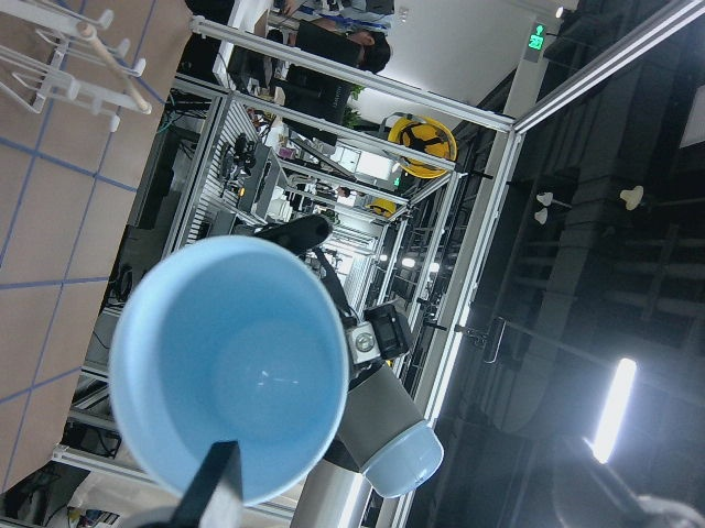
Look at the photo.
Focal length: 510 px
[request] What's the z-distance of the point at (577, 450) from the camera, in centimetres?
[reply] About 13.8 centimetres
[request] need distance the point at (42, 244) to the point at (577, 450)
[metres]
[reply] About 1.079 metres
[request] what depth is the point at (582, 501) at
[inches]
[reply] About 5.0 inches
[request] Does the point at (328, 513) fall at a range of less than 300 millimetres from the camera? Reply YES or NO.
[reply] NO
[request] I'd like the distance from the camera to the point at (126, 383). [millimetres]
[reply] About 168 millimetres
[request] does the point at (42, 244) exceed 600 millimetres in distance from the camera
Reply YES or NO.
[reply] YES
